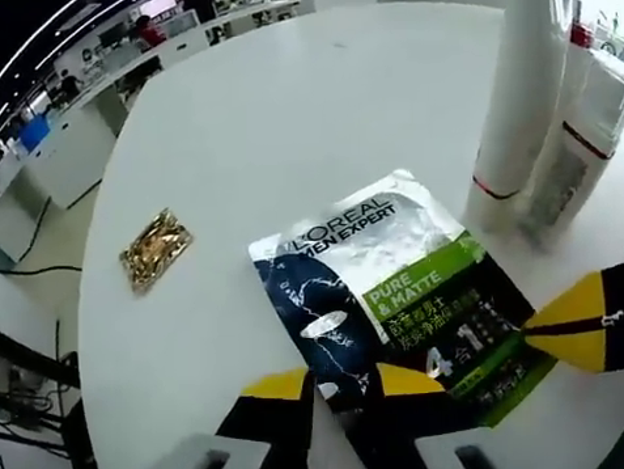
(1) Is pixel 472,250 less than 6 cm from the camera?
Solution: Nope
